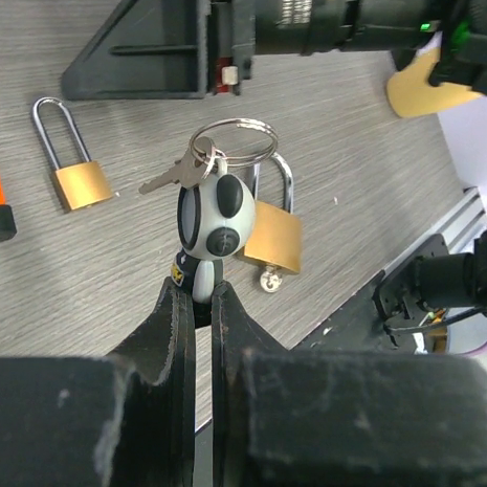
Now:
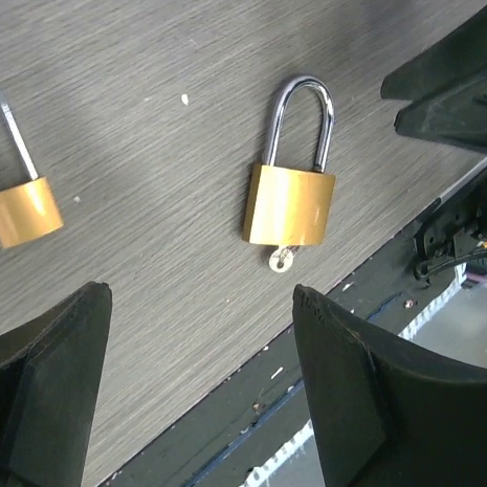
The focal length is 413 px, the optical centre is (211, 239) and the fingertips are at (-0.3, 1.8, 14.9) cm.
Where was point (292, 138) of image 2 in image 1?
[266, 192]
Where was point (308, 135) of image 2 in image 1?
[276, 193]
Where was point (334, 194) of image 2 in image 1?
[302, 240]
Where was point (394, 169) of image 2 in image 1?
[343, 235]
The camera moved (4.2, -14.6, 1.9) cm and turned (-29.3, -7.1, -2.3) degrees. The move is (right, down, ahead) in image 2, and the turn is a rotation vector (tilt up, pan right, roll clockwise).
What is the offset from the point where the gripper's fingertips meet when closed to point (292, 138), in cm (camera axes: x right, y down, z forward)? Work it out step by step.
Match in image 1: (266, 192)
Lens distortion: small
With the camera's turn undone = (266, 192) rotated by (29.3, 7.1, 2.3) degrees = (347, -60)
Shift in y = -60 - 138 = -198 px
Pixels from centre = -60 - 239 = -299 px
Depth = (focal length * move down - pixels from centre * move ahead) / shift = (413 * (-14.6) - (-299) * 1.9) / (-198) = (-6029.8 - (-568.1)) / (-198) = -5461.7 / (-198) = 27.6 cm
Right of the camera = (x - centre x) * depth / focal length = (292 - 211) * 27.6 / 413 = 5.4 cm
Down from the camera = (y - centre y) * depth / focal length = (138 - 239) * 27.6 / 413 = -6.7 cm
From the fingertips = (right, down, depth) - fingertips = (5.4, -6.7, 27.6) - (-0.3, 1.8, 14.9) = (5.7, -8.5, 12.7) cm
Between the fingers? no
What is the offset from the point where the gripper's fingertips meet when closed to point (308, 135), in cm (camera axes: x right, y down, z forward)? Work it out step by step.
Match in image 1: (276, 193)
Lens distortion: small
With the camera's turn undone = (276, 193) rotated by (29.3, 7.1, 2.3) degrees = (360, -59)
Shift in y = -59 - 135 = -194 px
Pixels from centre = -59 - 239 = -298 px
Depth = (focal length * move down - pixels from centre * move ahead) / shift = (413 * (-14.6) - (-298) * 1.9) / (-194) = (-6029.8 - (-566.2)) / (-194) = -5463.6 / (-194) = 28.2 cm
Right of the camera = (x - centre x) * depth / focal length = (308 - 211) * 28.2 / 413 = 6.6 cm
Down from the camera = (y - centre y) * depth / focal length = (135 - 239) * 28.2 / 413 = -7.1 cm
From the fingertips = (right, down, depth) - fingertips = (6.6, -7.1, 28.2) - (-0.3, 1.8, 14.9) = (6.9, -8.9, 13.3) cm
Between the fingers? no
